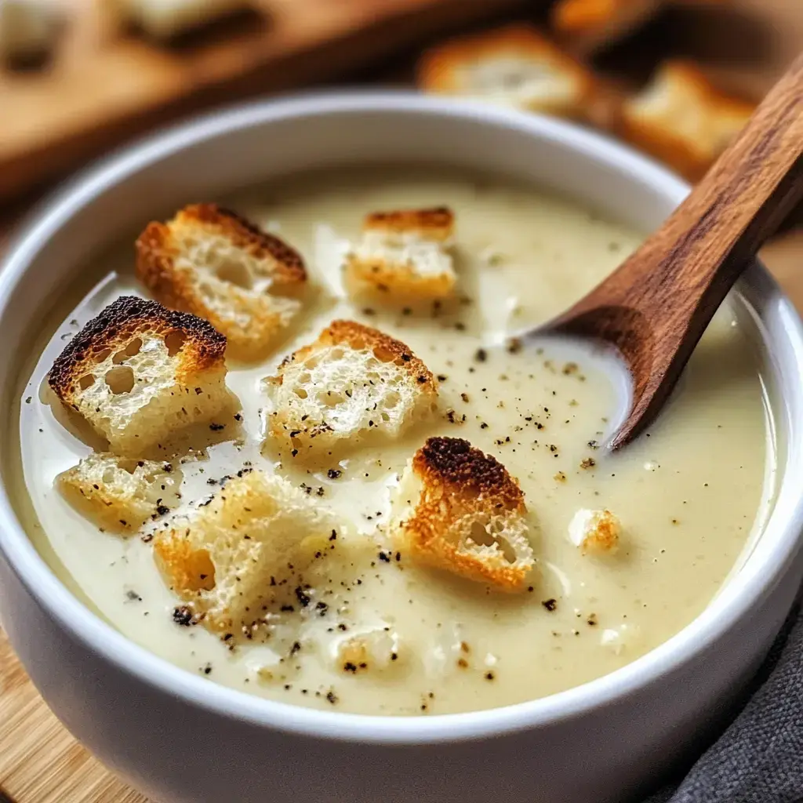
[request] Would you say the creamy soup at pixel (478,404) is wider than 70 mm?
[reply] Yes
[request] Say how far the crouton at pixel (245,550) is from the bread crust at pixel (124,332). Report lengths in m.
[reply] 0.05 m
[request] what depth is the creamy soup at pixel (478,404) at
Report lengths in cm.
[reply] 30 cm
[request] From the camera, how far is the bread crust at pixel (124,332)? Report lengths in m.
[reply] 0.29 m
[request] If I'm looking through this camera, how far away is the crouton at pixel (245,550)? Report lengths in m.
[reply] 0.27 m
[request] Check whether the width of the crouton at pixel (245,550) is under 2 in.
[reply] Yes
